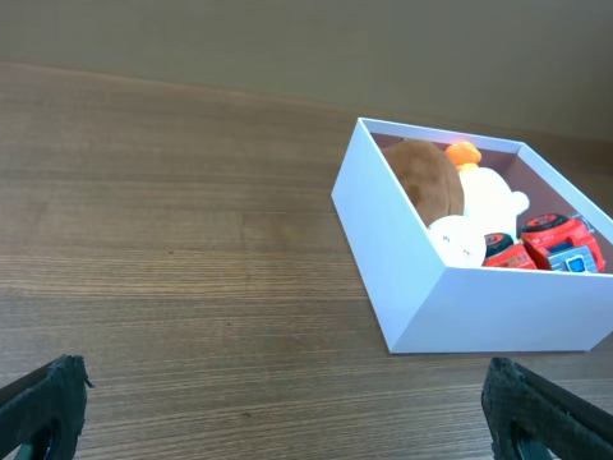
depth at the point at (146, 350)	25.6 cm
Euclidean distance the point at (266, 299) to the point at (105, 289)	11.4 cm
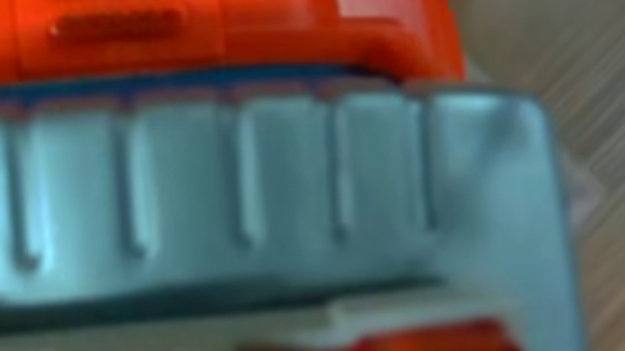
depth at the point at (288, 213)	5.8 cm
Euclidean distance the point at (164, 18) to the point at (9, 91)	1.6 cm
